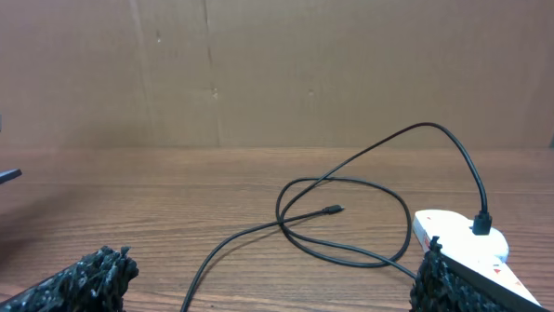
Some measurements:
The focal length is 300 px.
Measure how far the spot at pixel (364,298) and the spot at pixel (453,277) are from each other. Measure in mm. No need to be exact.
Answer:
Approx. 251 mm.
Compared with the spot at pixel (145,47), is the spot at pixel (362,241) farther from the camera?
Answer:
Nope.
Give the depth of the spot at pixel (453,277) relative to the camera. Measure in mm. No need to be exact.
Answer:
Approx. 78 mm.
